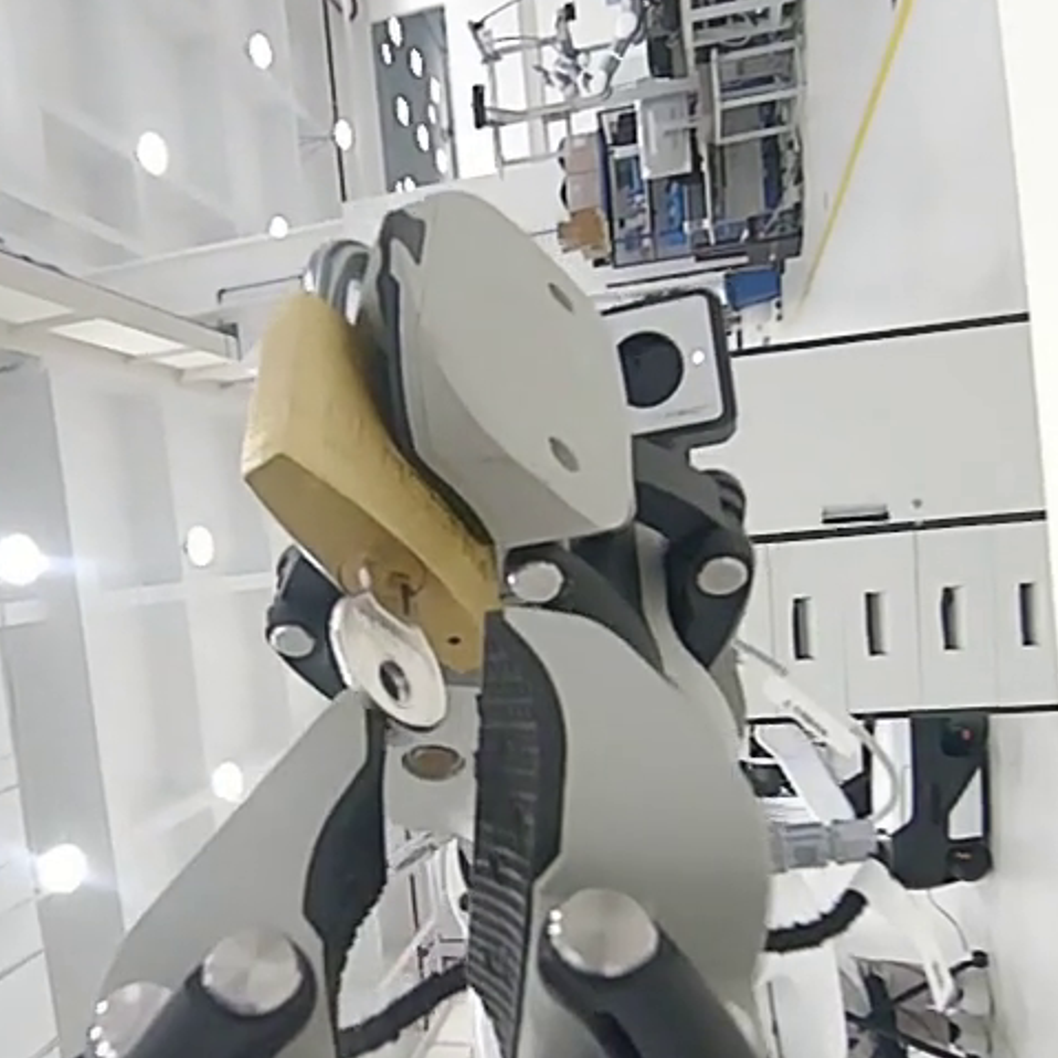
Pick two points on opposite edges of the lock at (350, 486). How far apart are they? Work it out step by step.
True span ≈ 4.8 cm
Edge pixels: (260, 345), (467, 669)
Span in pixels = sqrt((467 - 260)^2 + (669 - 345)^2) = 384 px
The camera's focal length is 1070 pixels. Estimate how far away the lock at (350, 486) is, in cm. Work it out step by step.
Distance from the camera = focal length * true span / span in pixels = 1070 * 4.8 / 384 = 13.4 cm
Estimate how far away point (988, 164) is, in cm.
265.4
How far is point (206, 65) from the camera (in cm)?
518.1
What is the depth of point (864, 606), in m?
1.970
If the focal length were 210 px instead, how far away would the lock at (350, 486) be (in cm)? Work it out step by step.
Distance from the camera = focal length * true span / span in pixels = 210 * 4.8 / 384 = 2.6 cm
